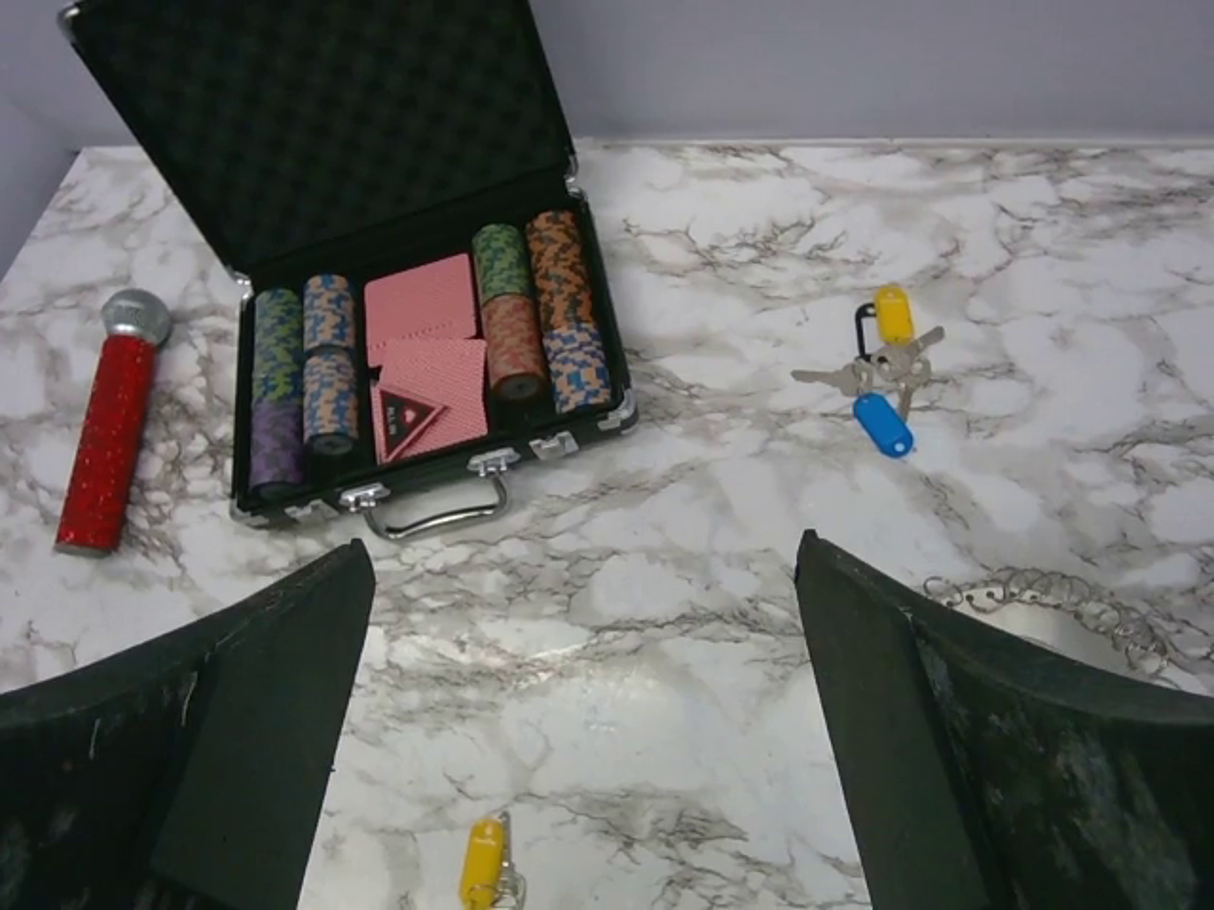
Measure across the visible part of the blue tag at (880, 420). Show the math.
True size ≈ 4.8 cm
Endpoints: (861, 395), (905, 454)
Size in the image = √((905 - 861)² + (454 - 395)²) = 74 px
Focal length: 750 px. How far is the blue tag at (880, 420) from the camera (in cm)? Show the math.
Depth = focal length × true size / size in the image = 750 × 4.8 / 74 = 48.6 cm
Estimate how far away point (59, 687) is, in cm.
8.2
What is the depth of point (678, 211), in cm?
59.0
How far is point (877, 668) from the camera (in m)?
0.107
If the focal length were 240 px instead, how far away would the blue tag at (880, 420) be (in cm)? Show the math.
Depth = focal length × true size / size in the image = 240 × 4.8 / 74 = 15.6 cm
